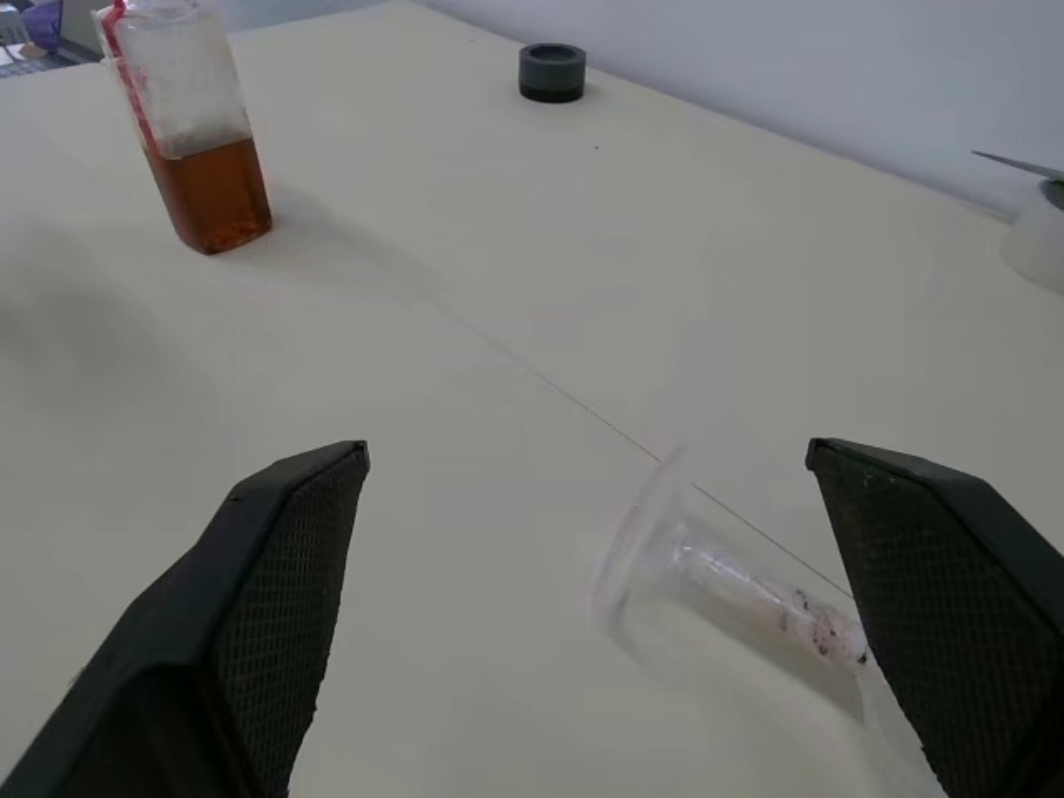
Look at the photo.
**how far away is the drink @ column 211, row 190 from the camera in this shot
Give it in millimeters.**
399 mm

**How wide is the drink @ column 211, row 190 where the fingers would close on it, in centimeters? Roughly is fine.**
6 cm

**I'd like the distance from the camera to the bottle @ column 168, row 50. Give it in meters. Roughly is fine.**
0.35 m

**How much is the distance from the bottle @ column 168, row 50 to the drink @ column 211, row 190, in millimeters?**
77 mm

